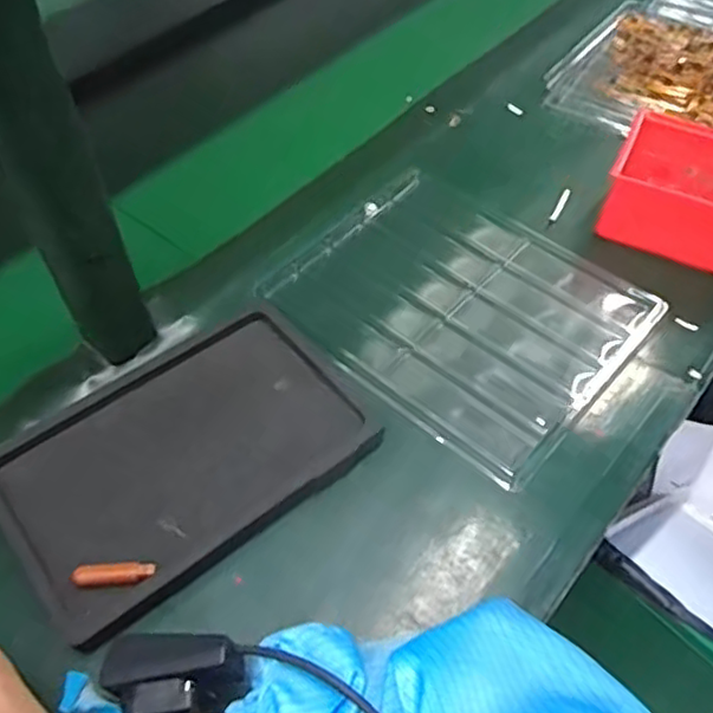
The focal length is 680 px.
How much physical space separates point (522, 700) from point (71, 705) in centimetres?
22.4

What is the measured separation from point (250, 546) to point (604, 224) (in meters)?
0.411

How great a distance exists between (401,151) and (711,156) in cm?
27.7

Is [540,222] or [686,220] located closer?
[686,220]

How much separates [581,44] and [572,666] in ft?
2.330

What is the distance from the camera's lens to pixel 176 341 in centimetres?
53.3

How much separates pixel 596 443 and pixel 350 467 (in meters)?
0.180

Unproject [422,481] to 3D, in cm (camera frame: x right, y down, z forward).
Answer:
(4.6, 8.7, 47.6)

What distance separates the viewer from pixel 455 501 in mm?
466

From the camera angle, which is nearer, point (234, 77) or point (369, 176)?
point (369, 176)

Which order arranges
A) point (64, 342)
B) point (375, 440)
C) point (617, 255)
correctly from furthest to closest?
point (617, 255) → point (64, 342) → point (375, 440)

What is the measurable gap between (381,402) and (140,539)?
0.198 meters

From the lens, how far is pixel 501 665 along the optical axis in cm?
33.6

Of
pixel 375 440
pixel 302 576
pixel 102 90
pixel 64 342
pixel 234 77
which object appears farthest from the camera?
pixel 234 77

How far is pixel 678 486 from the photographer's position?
2.704ft

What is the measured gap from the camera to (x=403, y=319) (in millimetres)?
575

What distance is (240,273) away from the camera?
0.587m

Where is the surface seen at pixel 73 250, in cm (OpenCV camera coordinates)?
(-18.4, -6.9, 44.0)

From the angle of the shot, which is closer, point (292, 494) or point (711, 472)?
point (292, 494)

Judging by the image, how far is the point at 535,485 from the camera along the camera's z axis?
1.579ft

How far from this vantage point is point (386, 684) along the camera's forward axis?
1.110ft

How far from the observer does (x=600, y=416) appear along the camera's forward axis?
0.516m

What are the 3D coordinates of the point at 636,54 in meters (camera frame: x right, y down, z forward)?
(0.311, -0.335, 0.782)
